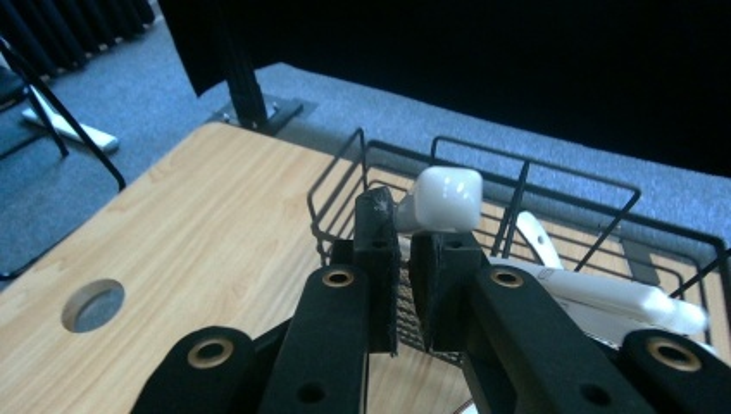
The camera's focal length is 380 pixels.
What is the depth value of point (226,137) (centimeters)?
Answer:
Somewhere near 46.2 centimeters.
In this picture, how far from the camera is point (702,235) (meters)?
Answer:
Maybe 0.197 meters.
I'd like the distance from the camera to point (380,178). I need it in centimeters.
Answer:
About 40.9 centimeters from the camera.
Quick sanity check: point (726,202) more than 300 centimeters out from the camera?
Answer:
no
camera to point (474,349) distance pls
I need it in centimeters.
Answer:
It's about 7.7 centimeters away.
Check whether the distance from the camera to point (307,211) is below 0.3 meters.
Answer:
no
